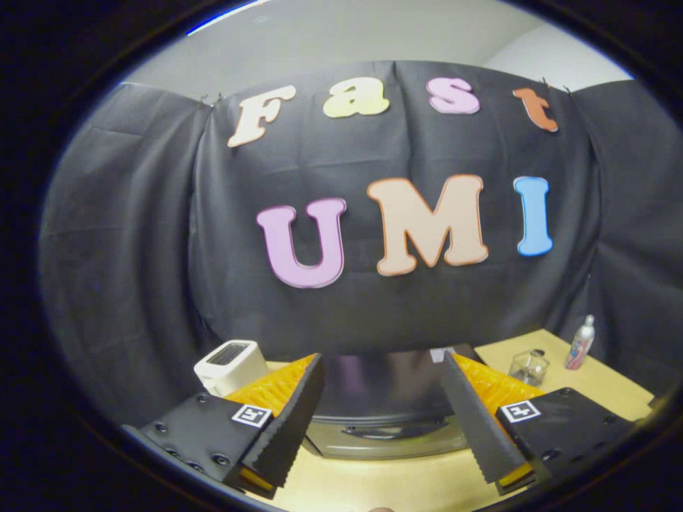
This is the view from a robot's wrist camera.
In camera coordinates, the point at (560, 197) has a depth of 560 mm.
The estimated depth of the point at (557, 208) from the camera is 567 mm.
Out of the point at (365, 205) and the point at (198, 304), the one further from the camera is the point at (198, 304).
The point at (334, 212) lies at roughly 676 mm from the camera.
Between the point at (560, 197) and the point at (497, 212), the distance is 343 mm.
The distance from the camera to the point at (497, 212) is 607 mm.
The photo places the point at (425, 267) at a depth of 654 mm.
